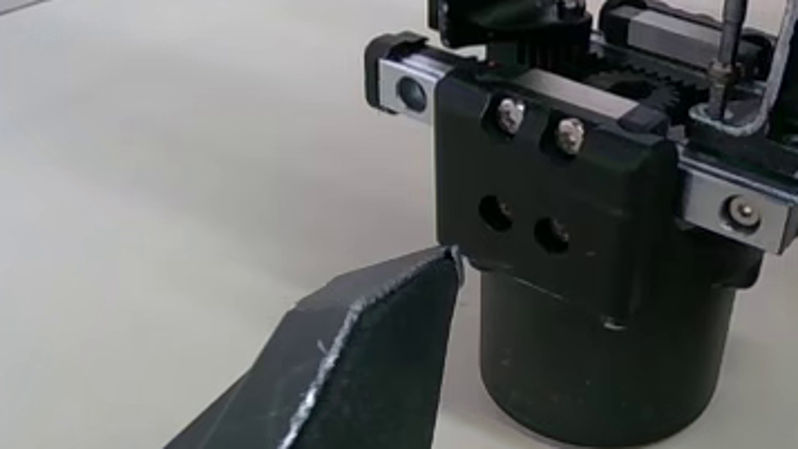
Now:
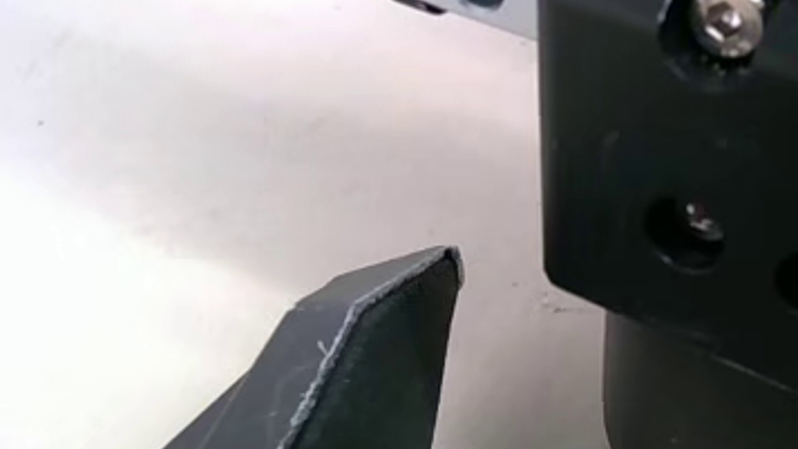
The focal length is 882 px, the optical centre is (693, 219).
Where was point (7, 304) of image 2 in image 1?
[117, 287]
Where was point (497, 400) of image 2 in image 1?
hidden
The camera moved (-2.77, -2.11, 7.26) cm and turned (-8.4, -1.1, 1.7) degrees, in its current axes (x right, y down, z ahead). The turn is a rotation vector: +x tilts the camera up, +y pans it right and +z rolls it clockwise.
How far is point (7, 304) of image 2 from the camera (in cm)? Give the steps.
In image 1: (117, 287)
Lens distortion: too large to triangulate
Depth ≈ 11.7 cm
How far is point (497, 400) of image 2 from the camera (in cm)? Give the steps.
In image 1: hidden, so can't triangulate
Depth ≈ 11.1 cm
